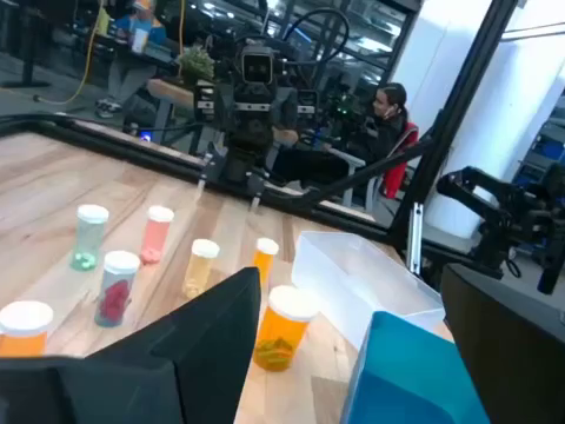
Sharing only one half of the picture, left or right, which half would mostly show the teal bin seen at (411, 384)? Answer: Right
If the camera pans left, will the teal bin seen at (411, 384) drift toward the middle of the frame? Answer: No
